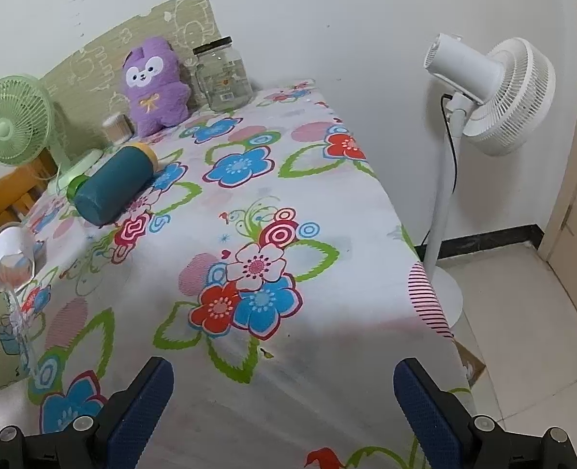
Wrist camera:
**Question:** How far does the purple plush near (155, 85) lie from the point of view of this shot? Answer in inches. Number only.
**Answer:** 20

**Question:** which is deeper the surface at (495, 331) or the surface at (263, 276)
**Answer:** surface at (495, 331)

**Question:** How far away from the viewer does the surface at (261, 257) sit? Answer in inches. Number only.
**Answer:** 8

**Question:** what is distance of the white floor fan near (493, 95) to the camera
Answer in inches. Number only.
**Answer:** 17

